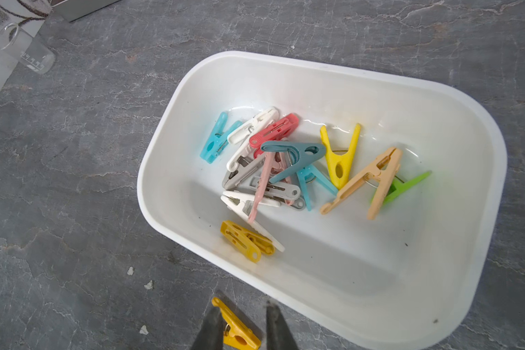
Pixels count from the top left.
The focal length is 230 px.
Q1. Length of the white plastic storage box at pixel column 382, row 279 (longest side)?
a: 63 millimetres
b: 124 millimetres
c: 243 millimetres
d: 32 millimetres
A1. c

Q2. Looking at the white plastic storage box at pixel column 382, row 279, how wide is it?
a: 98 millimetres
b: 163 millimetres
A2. b

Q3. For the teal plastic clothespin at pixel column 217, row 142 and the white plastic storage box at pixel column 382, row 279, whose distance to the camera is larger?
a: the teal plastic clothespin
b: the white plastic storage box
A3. a

